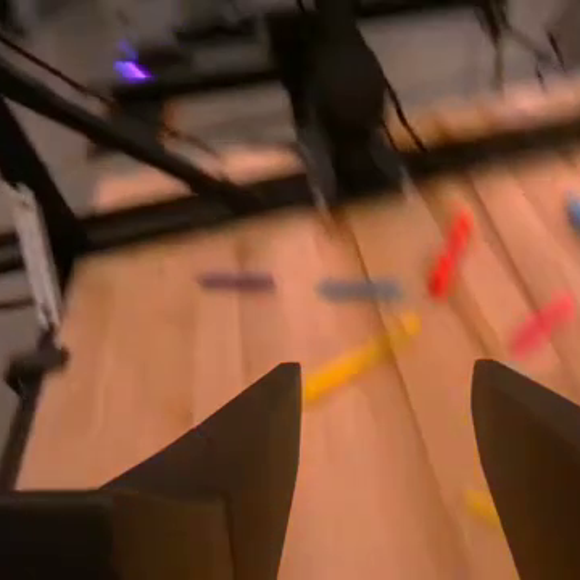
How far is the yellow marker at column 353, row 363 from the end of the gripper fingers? About 36.0 cm from the yellow marker at column 353, row 363.
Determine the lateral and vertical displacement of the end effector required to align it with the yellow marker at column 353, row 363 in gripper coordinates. You'd move 0.1 cm to the right and 16.6 cm down.
